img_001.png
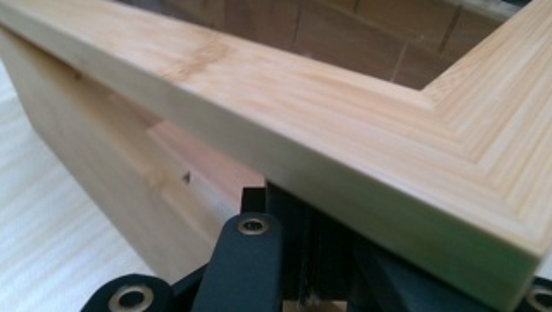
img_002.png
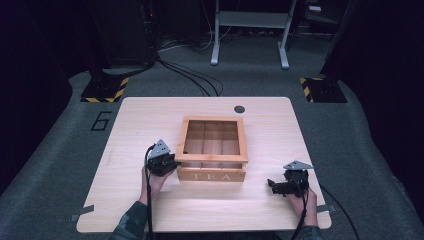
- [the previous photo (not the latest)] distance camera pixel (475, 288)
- Measured from the camera, pixel (475, 288) is 5.8 cm away.
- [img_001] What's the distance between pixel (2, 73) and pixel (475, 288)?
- The estimated distance from pixel (475, 288) to pixel (2, 73) is 31.6 cm.
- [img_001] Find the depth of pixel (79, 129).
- Looking through the camera, pixel (79, 129) is about 14.3 cm away.
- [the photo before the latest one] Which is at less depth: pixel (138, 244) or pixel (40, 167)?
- Between pixel (138, 244) and pixel (40, 167), the one that comes first in depth is pixel (138, 244).
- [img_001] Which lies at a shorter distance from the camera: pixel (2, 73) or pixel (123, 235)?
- Checking pixel (2, 73) against pixel (123, 235), the one with less depth is pixel (123, 235).
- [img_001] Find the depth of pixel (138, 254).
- From the lens, pixel (138, 254) is about 17.5 cm away.
